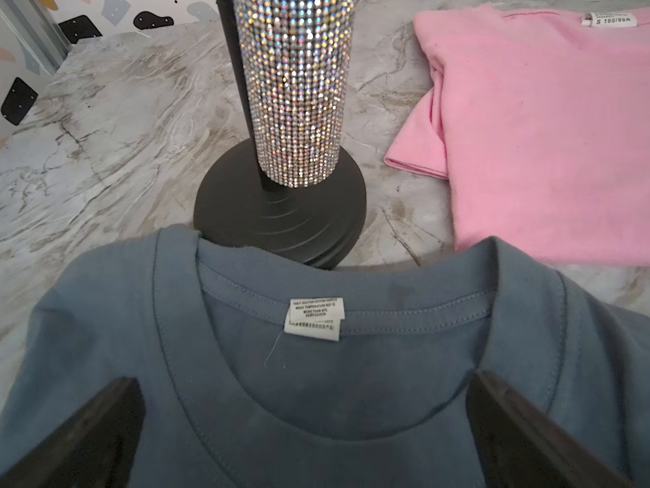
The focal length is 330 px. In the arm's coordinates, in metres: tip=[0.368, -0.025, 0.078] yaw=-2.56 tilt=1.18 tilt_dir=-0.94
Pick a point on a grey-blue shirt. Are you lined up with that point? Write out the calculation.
Grey-blue shirt: pixel (270, 408)
Spot straight below the gripper: (321, 420)
Gap right in the picture ≈ -0.022 m
Gap up in the picture ≈ 0.005 m
Picture right, in the arm's axes = (cos(yaw), sin(yaw)) = (cos(-2.56), sin(-2.56)) = (-0.836, -0.549)
Picture up, in the arm's axes = (-sin(yaw), cos(yaw)) = (0.549, -0.836)
Move = gap right * picture right + gap up * picture up = -0.022 * (-0.836, -0.549) + 0.005 * (0.549, -0.836) = (0.021, 0.008) m
Goal = tip + move = (0.368, -0.025) + (0.021, 0.008) = (0.389, -0.017) m
Distance to move = sqrt(0.021^2 + 0.008^2) = 0.022 m
Lined up (within 0.02 m)? 0.022 >= 0.02, so no
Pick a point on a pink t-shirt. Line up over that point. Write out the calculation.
Pink t-shirt: pixel (605, 141)
Spot straight below the gripper: (321, 420)
Gap right in the picture ≈ 0.173 m
Gap up in the picture ≈ 0.130 m
Picture right, in the arm's axes = (cos(yaw), sin(yaw)) = (cos(-2.56), sin(-2.56)) = (-0.836, -0.549)
Picture up, in the arm's axes = (-sin(yaw), cos(yaw)) = (0.549, -0.836)
Move = gap right * picture right + gap up * picture up = 0.173 * (-0.836, -0.549) + 0.130 * (0.549, -0.836) = (-0.073, -0.204) m
Goal = tip + move = (0.368, -0.025) + (-0.073, -0.204) = (0.295, -0.229) m
Distance to move = sqrt((-0.073)^2 + (-0.204)^2) = 0.217 m
Lined up already (within 0.02 m)? 0.217 >= 0.02, so no
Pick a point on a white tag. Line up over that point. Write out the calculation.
White tag: pixel (598, 18)
Spot straight below the gripper: (321, 420)
Gap right in the picture ≈ 0.235 m
Gap up in the picture ≈ 0.259 m
Picture right, in the arm's axes = (cos(yaw), sin(yaw)) = (cos(-2.56), sin(-2.56)) = (-0.836, -0.549)
Picture up, in the arm's axes = (-sin(yaw), cos(yaw)) = (0.549, -0.836)
Move = gap right * picture right + gap up * picture up = 0.235 * (-0.836, -0.549) + 0.259 * (0.549, -0.836) = (-0.054, -0.346) m
Goal = tip + move = (0.368, -0.025) + (-0.054, -0.346) = (0.314, -0.371) m
Distance to move = sqrt((-0.054)^2 + (-0.346)^2) = 0.350 m
Lined up already (within 0.02 m)? 0.350 >= 0.02, so no
